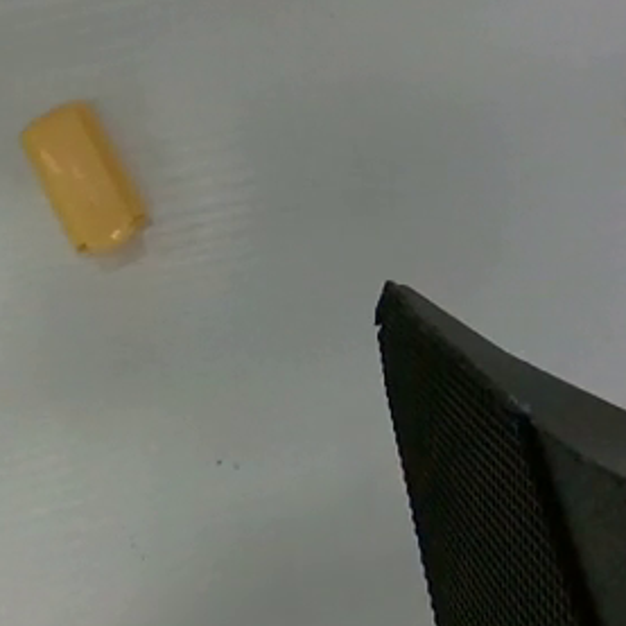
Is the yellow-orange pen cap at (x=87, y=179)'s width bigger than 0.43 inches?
Yes.
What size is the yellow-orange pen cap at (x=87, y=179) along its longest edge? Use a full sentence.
Measured end to end, the yellow-orange pen cap at (x=87, y=179) is approximately 1.7 inches.
